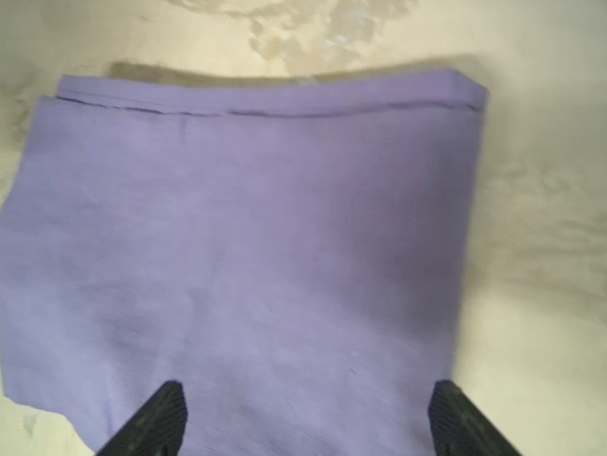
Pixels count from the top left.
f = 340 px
In the gripper's forward direction, the gap from the tips to the cloth seen at 230,234 measures 11.5 cm.
In the left-right direction, the cloth seen at 230,234 is displaced from the claw by 4.8 cm to the left.
